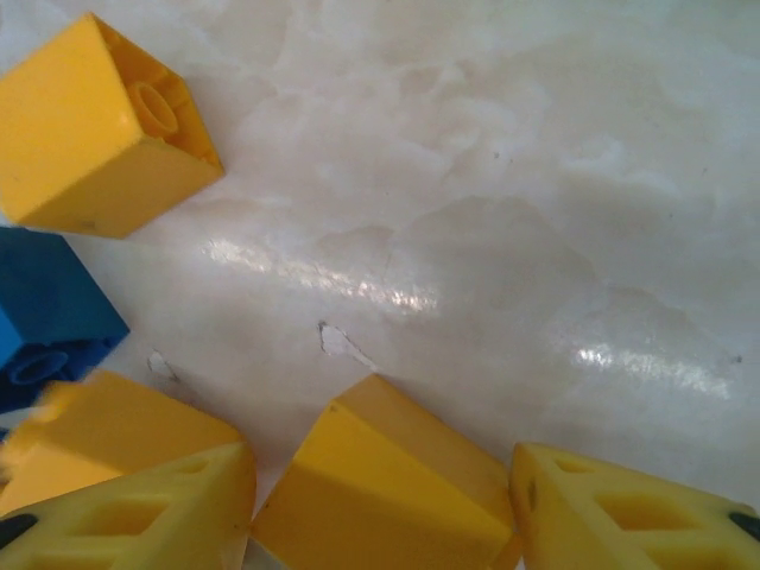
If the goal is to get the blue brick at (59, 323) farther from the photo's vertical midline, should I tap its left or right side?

Right.

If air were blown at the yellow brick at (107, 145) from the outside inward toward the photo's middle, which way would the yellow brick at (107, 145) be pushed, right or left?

Right.

